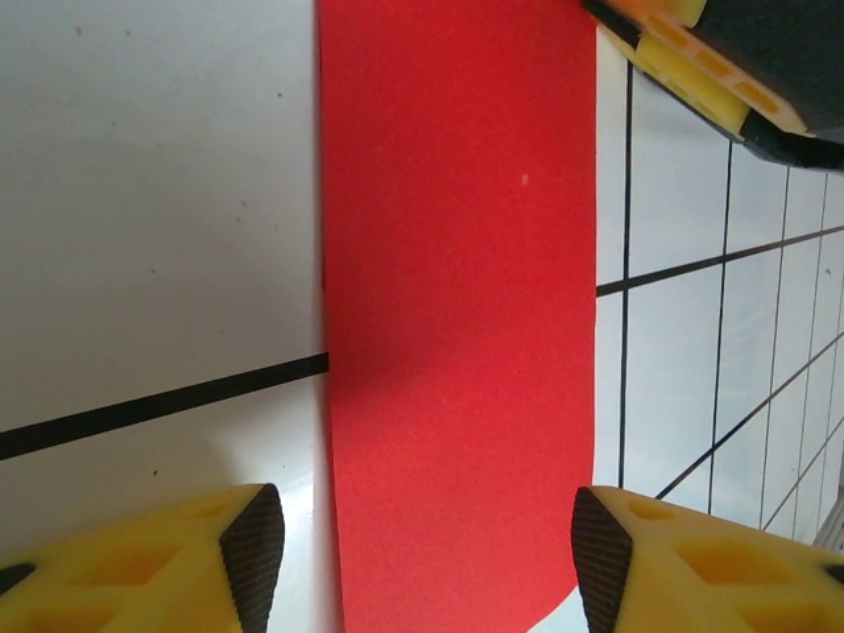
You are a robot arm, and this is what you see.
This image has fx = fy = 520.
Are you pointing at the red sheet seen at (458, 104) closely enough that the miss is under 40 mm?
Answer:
No
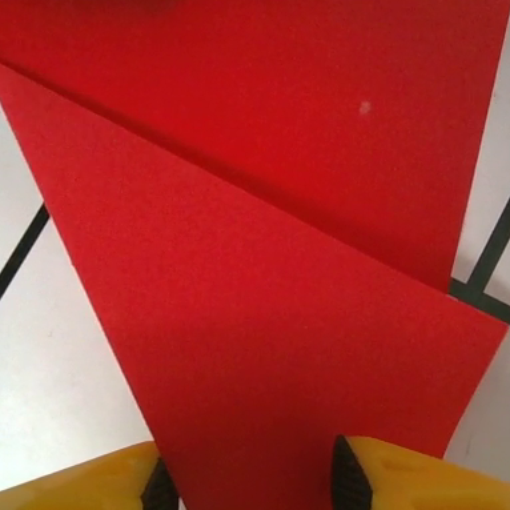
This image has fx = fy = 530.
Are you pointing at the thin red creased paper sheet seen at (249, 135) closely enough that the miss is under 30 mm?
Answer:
No
